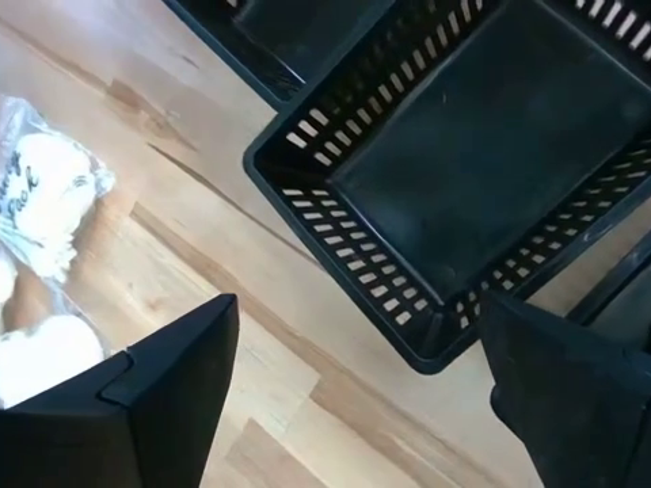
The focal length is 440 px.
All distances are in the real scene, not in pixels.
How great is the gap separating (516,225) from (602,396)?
0.444ft

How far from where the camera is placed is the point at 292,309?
23.1 centimetres

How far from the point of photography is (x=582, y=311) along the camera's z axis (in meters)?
0.18

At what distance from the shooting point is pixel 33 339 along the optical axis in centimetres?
26.7

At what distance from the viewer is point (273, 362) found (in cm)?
23.3

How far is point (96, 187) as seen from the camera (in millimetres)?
280

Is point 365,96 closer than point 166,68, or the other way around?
point 365,96

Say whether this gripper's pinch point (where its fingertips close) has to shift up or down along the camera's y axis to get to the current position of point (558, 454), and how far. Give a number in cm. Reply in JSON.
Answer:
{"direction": "down", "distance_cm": 2.0}

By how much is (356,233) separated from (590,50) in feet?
0.41

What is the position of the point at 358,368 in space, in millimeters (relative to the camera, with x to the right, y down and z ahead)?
(16, 60, 217)

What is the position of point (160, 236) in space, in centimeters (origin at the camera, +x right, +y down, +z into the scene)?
(-9.8, -0.4, 26.4)

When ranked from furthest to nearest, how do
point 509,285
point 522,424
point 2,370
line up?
point 2,370 → point 509,285 → point 522,424

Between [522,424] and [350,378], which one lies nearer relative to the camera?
[522,424]

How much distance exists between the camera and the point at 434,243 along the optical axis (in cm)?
20.4

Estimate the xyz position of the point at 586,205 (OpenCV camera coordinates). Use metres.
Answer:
(0.097, -0.014, 0.163)

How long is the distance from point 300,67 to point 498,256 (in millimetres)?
139

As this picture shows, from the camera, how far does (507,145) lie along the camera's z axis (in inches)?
7.67

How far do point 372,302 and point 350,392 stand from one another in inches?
2.95

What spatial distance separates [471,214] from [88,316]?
23.8 cm

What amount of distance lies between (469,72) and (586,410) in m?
0.17

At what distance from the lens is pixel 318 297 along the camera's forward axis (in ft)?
0.74

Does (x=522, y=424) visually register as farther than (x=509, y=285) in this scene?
No

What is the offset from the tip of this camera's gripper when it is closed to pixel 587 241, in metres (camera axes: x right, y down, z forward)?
(0.071, -0.019, 0.028)

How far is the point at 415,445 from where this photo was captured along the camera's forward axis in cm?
20.5

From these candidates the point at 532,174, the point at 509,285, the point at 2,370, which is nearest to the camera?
the point at 509,285

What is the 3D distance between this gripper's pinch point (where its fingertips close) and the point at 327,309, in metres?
0.12

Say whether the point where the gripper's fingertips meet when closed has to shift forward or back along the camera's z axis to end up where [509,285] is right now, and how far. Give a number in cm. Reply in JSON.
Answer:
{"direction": "forward", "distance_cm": 5.9}
